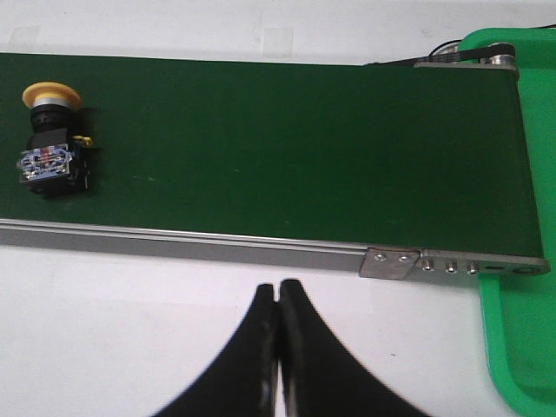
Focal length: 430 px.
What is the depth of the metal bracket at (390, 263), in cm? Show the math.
Physical size ≈ 3.5 cm
Edges: (363, 261), (413, 265)
Size in the image = √((413 - 363)² + (265 - 261)²) = 50 px
Distance = focal length · physical size / size in the image = 430 · 3.5 / 50 = 30.1 cm
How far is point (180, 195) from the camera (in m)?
0.30
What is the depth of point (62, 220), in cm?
30.2
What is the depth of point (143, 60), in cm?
35.4
